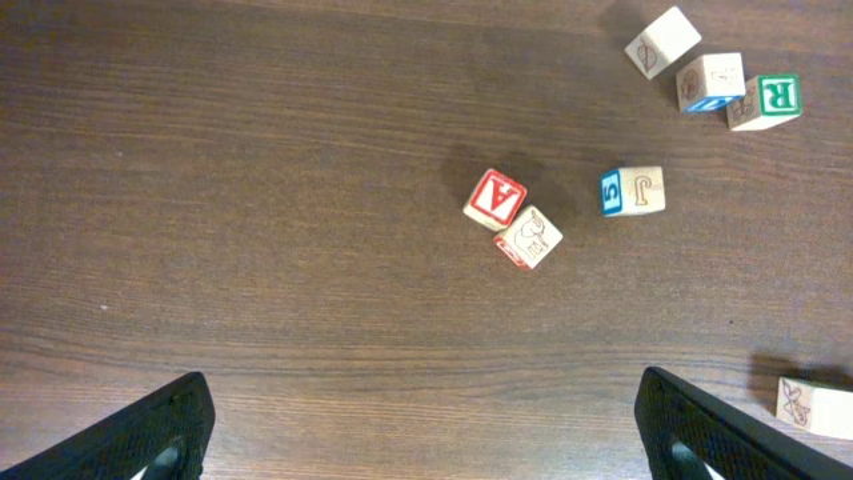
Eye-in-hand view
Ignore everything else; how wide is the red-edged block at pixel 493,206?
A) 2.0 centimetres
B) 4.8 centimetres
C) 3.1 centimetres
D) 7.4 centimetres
C) 3.1 centimetres
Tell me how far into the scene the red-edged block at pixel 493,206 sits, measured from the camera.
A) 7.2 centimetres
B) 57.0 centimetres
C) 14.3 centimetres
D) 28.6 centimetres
D) 28.6 centimetres
